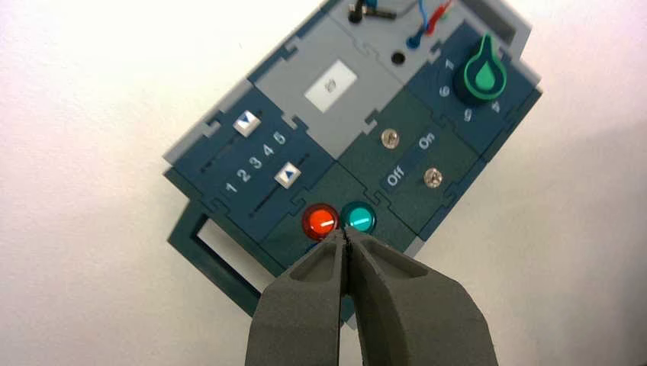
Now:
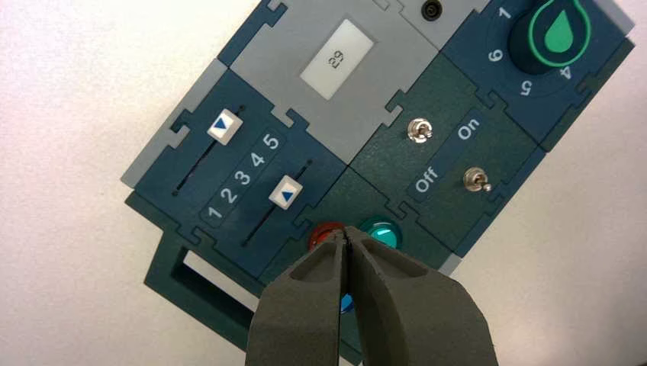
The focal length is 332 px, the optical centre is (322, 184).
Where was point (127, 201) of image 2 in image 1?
[165, 174]
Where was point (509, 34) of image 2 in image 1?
[453, 78]
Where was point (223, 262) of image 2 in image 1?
[233, 228]
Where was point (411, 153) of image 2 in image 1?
[384, 155]
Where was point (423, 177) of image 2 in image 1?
[393, 173]
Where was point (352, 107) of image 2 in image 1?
[340, 118]
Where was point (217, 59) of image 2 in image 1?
[246, 79]
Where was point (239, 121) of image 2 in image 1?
[258, 121]
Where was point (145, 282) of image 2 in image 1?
[168, 241]
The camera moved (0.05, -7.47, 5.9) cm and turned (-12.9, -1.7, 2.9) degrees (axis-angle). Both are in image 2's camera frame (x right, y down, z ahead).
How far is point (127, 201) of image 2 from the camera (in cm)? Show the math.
Same point in image 1: (165, 174)
Lens distortion: small
Without the rotation = (165, 174) rotated by (12.9, 1.7, -2.9) degrees = (170, 106)
Shift in y = 106 - 201 = -95 px
Pixels from centre = 106 - 184 = -78 px
Depth = (focal length * move down - pixels from centre * move ahead) / shift = (332 * (-7.47) - (-78) * 5.9) / (-95) = (-2480.04 - (-460.2)) / (-95) = -2019.84 / (-95) = 21.3 cm
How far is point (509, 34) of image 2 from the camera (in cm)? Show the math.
Same point in image 1: (453, 78)
Lens distortion: small
Without the rotation = (453, 78) rotated by (12.9, 1.7, -2.9) degrees = (472, -22)
Shift in y = -22 - 34 = -56 px
Pixels from centre = -22 - 184 = -206 px
Depth = (focal length * move down - pixels from centre * move ahead) / shift = (332 * (-7.47) - (-206) * 5.9) / (-56) = (-2480.04 - (-1215.4)) / (-56) = -1264.64 / (-56) = 22.6 cm
